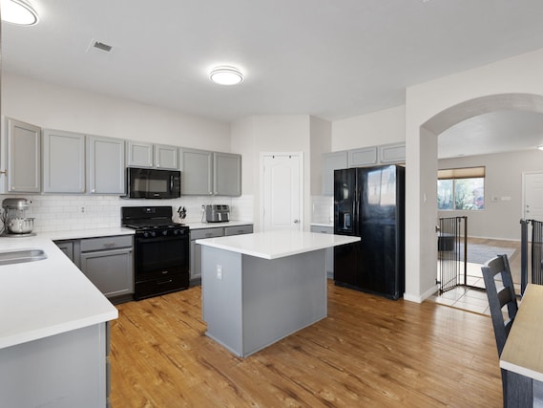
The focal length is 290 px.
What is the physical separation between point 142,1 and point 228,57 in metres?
0.99

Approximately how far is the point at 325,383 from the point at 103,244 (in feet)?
9.09

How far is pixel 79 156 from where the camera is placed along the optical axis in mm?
3441

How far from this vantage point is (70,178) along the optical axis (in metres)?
3.37

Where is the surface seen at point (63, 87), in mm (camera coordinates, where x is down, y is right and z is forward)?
(-1463, -2620, 3536)

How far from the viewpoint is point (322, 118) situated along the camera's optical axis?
5.13 metres

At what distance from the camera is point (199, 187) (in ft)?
15.2

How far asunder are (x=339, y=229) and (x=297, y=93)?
78.6 inches

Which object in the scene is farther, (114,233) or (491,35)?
(114,233)

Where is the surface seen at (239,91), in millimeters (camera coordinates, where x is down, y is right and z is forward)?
(-1490, -438, 3827)

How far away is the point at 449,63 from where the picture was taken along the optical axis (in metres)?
3.10

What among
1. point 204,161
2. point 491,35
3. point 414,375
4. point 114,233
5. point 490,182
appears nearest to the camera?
point 414,375

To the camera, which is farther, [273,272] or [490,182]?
[490,182]

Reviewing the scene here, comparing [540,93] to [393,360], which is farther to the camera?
[540,93]

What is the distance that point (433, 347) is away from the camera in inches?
100

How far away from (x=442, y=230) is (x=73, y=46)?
5.37m

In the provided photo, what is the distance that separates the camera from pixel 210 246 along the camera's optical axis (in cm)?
263

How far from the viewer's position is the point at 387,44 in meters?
2.73

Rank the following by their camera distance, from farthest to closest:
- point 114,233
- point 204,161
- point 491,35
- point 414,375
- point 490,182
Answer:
1. point 490,182
2. point 204,161
3. point 114,233
4. point 491,35
5. point 414,375

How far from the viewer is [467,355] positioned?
242 centimetres

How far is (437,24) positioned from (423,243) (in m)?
2.41

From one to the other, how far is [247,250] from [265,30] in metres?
1.86

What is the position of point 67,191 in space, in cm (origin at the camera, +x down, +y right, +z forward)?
(-15, -243, 335)
